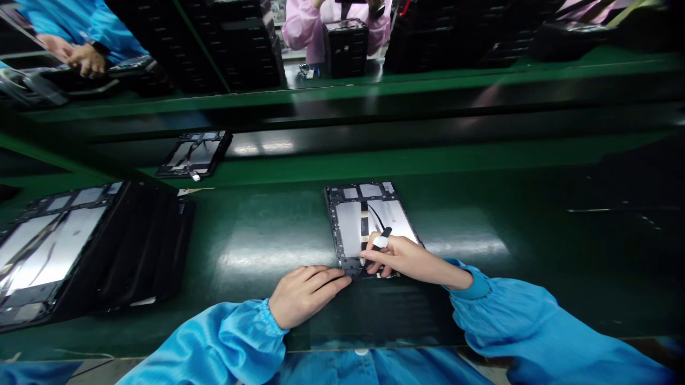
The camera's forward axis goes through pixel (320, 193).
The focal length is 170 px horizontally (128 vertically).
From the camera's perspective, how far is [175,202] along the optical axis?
38.0 centimetres

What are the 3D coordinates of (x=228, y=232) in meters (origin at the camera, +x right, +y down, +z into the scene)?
(-0.198, 0.111, 0.367)

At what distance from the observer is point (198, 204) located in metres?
0.41

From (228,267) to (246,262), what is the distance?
0.115 ft

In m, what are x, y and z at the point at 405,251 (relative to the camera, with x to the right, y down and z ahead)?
(0.120, 0.108, 0.241)

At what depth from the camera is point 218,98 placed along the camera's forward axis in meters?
0.78

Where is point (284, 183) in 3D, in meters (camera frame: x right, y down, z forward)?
(-0.093, -0.035, 0.438)

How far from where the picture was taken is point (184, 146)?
21.61 inches

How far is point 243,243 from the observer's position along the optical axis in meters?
0.35

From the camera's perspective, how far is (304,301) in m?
0.23

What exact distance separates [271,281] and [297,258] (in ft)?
0.21

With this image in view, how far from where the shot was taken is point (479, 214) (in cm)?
35.8

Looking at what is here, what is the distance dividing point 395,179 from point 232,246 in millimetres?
422

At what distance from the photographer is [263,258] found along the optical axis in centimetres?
33.1

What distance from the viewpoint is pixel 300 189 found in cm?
42.2

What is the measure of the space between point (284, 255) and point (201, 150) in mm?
508
